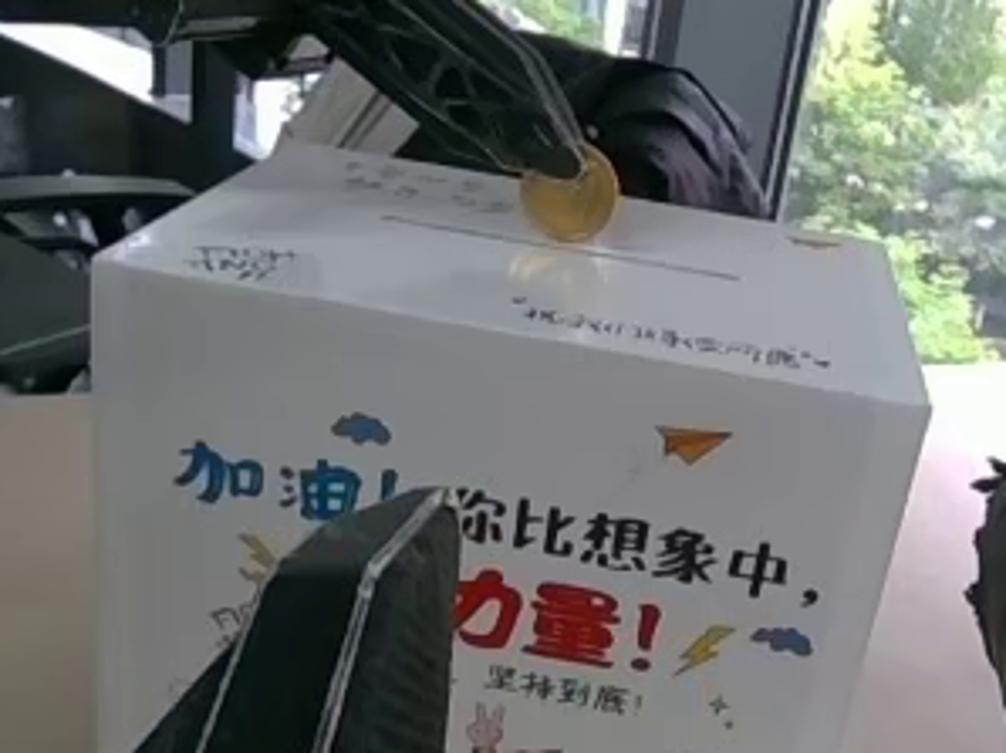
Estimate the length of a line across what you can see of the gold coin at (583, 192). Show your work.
Real size ~ 2.3 cm
Edge pixels: (531, 217), (617, 177)
Size in pixels = sqrt((617 - 531)**2 + (217 - 177)**2) = 95 px
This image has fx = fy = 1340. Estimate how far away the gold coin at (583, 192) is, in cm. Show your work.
Distance from the camera = focal length * real size / size in pixels = 1340 * 2.3 / 95 = 32.4 cm
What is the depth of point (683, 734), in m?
0.30
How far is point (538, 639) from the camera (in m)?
0.30
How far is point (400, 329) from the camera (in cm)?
27.1
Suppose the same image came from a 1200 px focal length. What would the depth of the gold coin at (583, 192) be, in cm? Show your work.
Distance from the camera = focal length * real size / size in pixels = 1200 * 2.3 / 95 = 29.1 cm
